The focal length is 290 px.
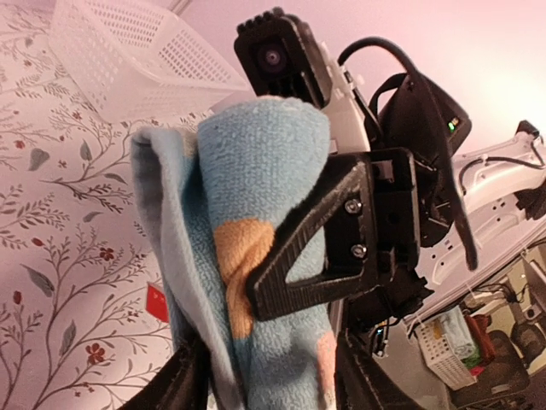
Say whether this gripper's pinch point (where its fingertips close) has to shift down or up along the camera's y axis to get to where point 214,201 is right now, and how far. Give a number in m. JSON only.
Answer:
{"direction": "up", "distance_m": 0.052}

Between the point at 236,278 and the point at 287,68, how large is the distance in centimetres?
10.1

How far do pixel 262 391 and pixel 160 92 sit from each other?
32.1 centimetres

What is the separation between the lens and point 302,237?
9.3 centimetres

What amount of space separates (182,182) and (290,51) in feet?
0.289

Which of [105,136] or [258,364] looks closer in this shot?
[258,364]

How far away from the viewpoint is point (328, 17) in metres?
0.542

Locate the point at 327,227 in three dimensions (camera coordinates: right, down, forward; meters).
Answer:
(0.026, 0.012, 0.130)

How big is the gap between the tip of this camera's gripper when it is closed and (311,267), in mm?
32

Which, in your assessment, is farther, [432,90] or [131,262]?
[131,262]

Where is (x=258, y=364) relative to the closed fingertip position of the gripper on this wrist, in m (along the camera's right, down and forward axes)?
(-0.004, -0.003, -0.016)

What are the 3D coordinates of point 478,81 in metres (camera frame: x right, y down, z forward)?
(0.456, -0.261, 0.489)

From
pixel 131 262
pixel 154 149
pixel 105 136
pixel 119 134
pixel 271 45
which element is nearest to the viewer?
pixel 154 149

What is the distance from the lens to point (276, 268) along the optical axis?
8.4 cm

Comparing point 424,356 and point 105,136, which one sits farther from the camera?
point 424,356

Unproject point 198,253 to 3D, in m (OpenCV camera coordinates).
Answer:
(-0.020, 0.014, 0.078)

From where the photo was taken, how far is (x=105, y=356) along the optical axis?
16.2 cm

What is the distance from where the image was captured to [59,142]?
0.241m

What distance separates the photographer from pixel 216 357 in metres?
0.076

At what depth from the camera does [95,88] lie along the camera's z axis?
0.289 metres

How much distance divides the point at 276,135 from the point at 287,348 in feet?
0.205

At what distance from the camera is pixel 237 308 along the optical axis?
3.13 inches

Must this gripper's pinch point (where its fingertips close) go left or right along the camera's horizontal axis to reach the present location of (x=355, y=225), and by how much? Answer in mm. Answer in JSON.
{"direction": "right", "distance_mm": 37}

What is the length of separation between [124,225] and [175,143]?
21.7 cm

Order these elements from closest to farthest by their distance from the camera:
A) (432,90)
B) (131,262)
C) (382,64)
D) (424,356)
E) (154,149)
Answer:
(154,149)
(432,90)
(131,262)
(382,64)
(424,356)

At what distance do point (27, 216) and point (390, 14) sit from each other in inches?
27.37

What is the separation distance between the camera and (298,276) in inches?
3.72
